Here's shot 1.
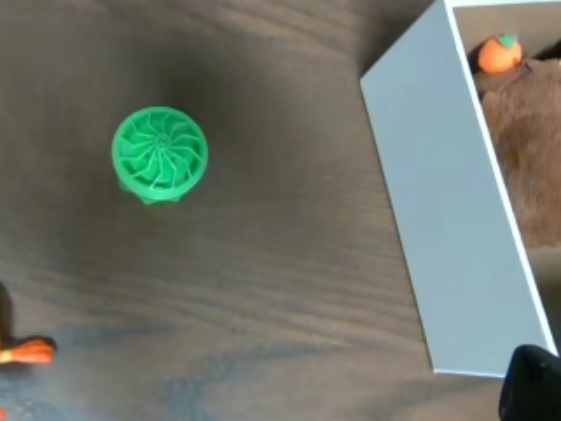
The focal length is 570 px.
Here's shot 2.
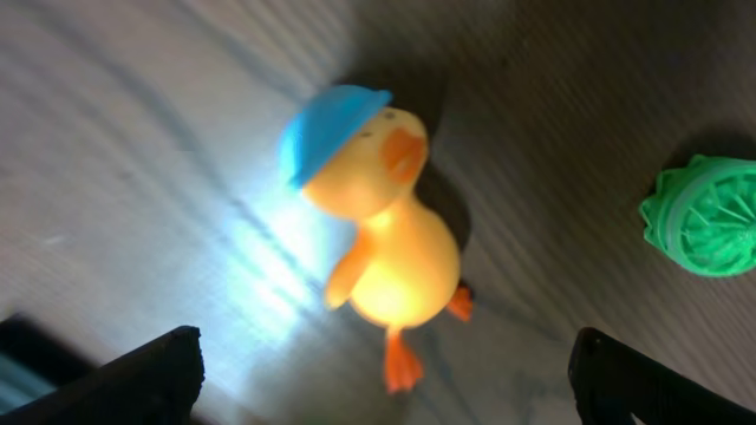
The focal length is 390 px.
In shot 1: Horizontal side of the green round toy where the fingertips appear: right
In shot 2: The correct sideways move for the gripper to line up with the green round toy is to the right.
